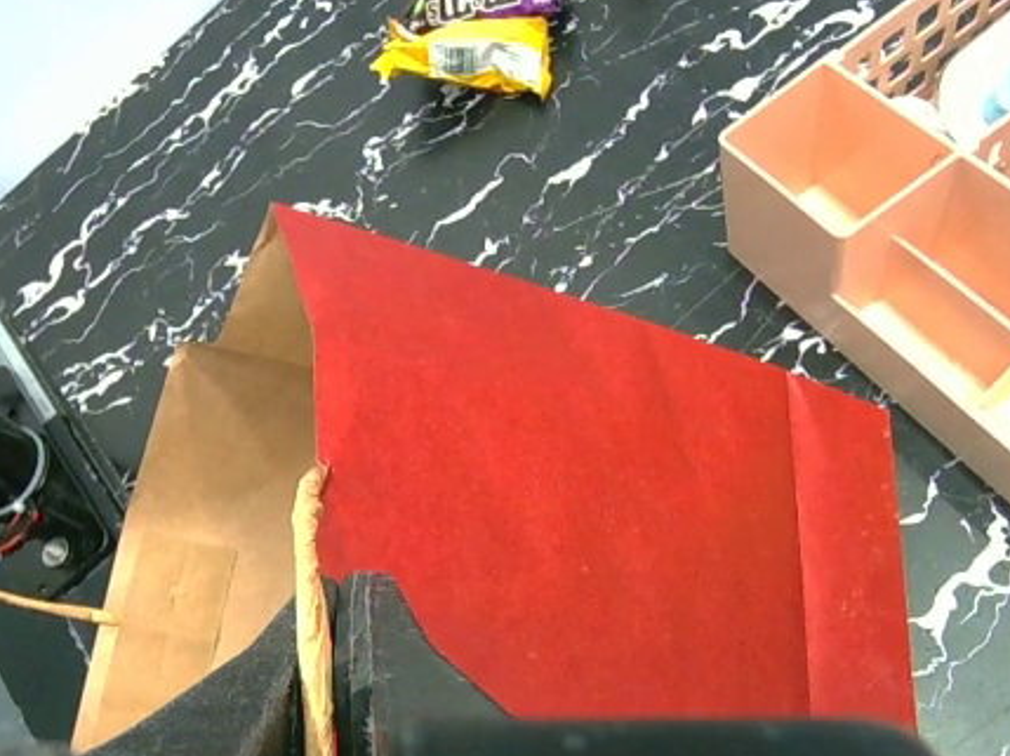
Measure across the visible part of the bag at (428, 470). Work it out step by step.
Actual size ~ 30.3 cm
Opposite edges: (137, 479), (890, 457)
Size in the image = sqrt((890 - 137)**2 + (479 - 457)**2) = 753 px
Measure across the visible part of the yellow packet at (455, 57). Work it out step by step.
Actual size ~ 11.3 cm
Opposite edges: (377, 57), (549, 57)
Size in the image = 549 - 377 = 172 px
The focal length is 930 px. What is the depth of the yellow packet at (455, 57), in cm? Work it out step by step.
Depth = focal length * actual size / size in the image = 930 * 11.3 / 172 = 61.1 cm
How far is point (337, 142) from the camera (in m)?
0.651
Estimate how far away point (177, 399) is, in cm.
35.9
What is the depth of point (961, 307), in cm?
40.4
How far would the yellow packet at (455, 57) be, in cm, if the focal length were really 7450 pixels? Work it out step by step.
Depth = focal length * actual size / size in the image = 7450 * 11.3 / 172 = 489.4 cm
